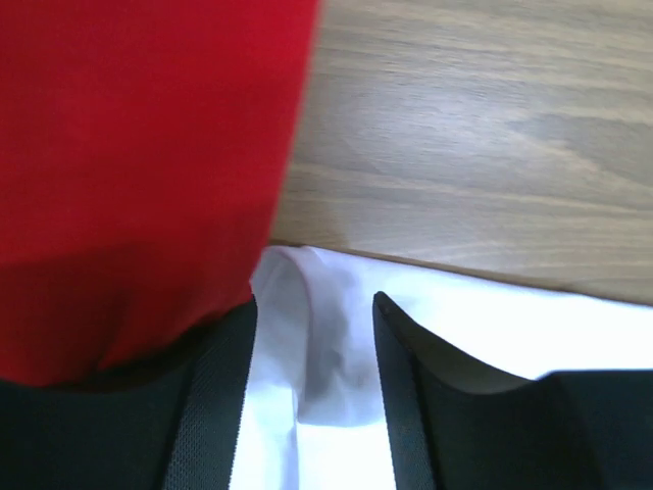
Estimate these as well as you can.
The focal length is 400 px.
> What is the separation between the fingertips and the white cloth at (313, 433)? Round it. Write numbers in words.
Eight centimetres.
